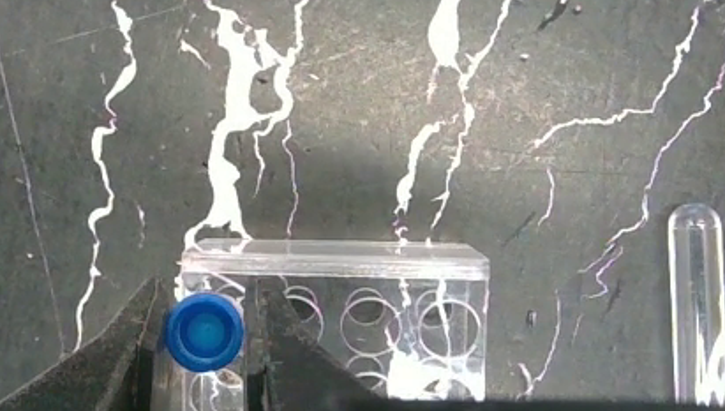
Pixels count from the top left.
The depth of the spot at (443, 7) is 218 mm.
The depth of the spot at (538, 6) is 219 mm.
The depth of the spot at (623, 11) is 220 mm.
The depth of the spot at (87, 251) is 219 mm.
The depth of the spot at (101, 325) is 221 mm.
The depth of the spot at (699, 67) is 222 mm.
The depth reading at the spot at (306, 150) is 220 mm.
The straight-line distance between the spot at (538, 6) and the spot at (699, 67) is 46 mm.
